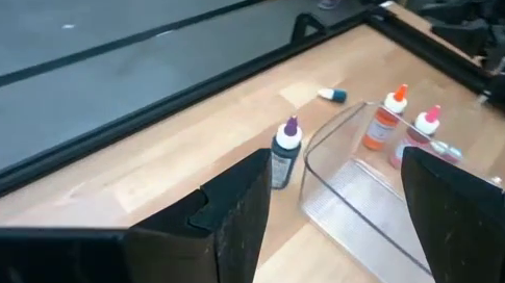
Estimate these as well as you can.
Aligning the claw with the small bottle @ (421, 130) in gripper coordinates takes 15.4 cm right and 12.9 cm down.
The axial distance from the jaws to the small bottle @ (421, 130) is 31.7 cm.
